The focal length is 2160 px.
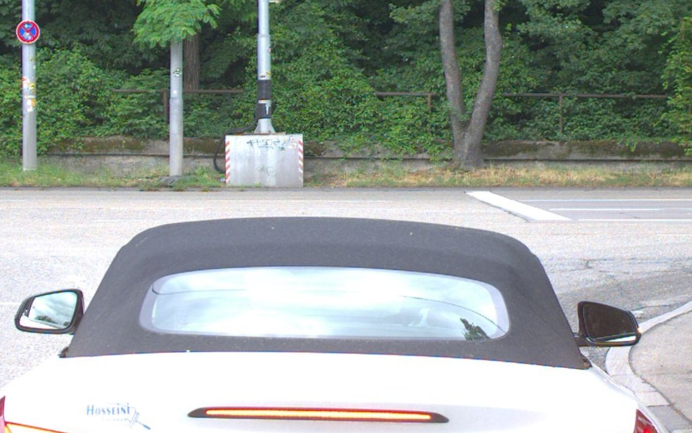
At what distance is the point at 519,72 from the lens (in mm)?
41352

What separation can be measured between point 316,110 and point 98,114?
13.6 feet

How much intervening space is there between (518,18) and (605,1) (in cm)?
321

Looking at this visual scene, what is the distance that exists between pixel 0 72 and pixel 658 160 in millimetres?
12732

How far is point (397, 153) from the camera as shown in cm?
4092

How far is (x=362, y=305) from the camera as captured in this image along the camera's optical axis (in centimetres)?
498

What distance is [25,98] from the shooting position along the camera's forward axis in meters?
41.1

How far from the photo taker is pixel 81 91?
135ft

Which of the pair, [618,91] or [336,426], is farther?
[618,91]

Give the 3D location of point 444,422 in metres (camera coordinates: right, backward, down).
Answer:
(0.23, -5.04, 0.48)

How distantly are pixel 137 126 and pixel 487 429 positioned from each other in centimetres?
3675

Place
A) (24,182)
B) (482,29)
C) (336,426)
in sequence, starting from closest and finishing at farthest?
(336,426) < (24,182) < (482,29)

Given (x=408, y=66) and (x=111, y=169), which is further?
(x=408, y=66)

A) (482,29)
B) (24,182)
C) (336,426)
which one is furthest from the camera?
(482,29)

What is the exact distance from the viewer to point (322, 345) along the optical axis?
4.91 metres

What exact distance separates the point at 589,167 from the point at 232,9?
292 inches

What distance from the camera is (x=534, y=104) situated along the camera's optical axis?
4153cm

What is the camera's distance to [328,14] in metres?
41.3

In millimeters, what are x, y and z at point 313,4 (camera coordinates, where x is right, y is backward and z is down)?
(-657, -43515, -4227)

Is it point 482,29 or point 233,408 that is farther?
point 482,29

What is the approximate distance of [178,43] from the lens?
1560 inches

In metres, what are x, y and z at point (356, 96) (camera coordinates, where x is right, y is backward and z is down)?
(0.19, -41.29, -2.27)

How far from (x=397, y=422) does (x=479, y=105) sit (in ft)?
117
